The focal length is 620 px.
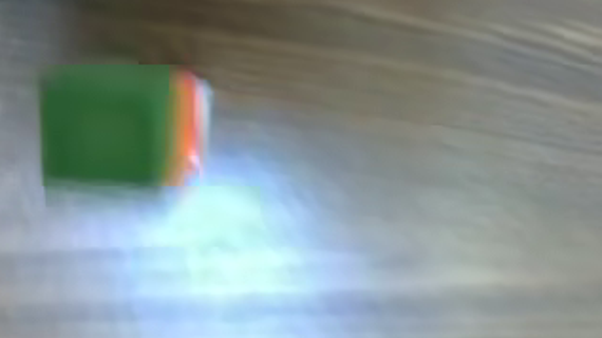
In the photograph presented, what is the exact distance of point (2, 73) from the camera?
0.224m

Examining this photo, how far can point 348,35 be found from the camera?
232 mm

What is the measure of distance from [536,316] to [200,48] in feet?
0.576

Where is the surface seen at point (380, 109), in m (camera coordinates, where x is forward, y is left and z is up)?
(0.239, -0.029, 0.022)

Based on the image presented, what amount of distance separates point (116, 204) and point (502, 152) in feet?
0.493

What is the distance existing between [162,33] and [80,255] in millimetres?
92

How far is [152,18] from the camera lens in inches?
8.86

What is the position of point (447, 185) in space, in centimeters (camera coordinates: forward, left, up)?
(24.8, -5.7, -0.7)

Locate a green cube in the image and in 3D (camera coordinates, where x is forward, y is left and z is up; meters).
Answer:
(105, 124), at (0.133, 0.042, 0.010)

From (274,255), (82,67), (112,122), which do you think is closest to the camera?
(112,122)

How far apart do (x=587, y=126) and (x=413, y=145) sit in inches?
2.66

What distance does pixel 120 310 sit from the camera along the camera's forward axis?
0.247m

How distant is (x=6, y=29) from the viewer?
221mm

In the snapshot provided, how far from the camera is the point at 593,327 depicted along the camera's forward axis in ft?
0.879

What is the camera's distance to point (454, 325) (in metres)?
0.262

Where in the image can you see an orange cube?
[196,126]

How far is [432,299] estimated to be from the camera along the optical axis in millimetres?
258

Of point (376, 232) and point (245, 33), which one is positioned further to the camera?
point (376, 232)

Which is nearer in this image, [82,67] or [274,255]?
[82,67]
